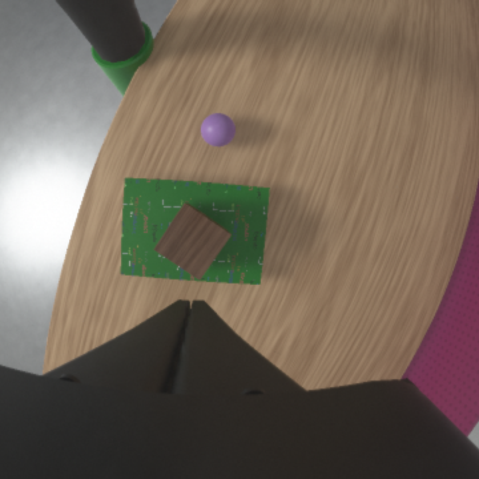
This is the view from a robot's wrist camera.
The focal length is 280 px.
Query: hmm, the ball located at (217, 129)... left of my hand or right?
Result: Right.
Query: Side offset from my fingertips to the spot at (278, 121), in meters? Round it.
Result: Right by 0.10 m.
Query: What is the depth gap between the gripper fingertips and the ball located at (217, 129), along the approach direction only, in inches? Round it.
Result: About 8 in.
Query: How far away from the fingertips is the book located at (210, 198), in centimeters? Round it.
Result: About 23 cm.
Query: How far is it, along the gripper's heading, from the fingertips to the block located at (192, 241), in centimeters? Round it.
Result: About 16 cm.
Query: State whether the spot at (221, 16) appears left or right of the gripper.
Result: Right.
